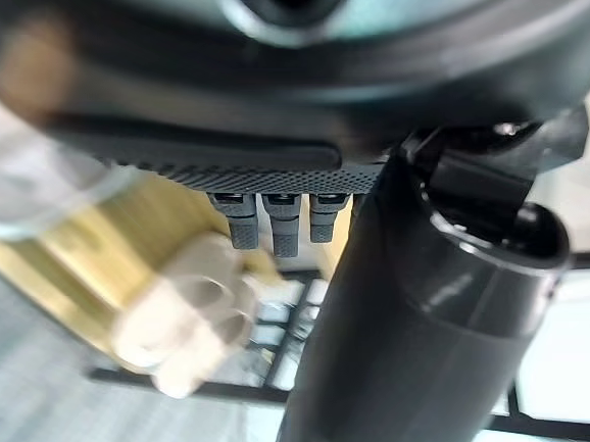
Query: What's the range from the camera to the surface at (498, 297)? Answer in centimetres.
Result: 5.0 centimetres
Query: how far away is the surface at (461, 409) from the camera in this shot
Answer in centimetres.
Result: 6.1 centimetres
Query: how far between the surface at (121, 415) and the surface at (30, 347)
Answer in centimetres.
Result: 27.4 centimetres
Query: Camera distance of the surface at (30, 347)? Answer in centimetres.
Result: 59.8 centimetres
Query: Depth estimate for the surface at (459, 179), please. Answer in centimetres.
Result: 5.3 centimetres
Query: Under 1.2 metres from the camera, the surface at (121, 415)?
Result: yes
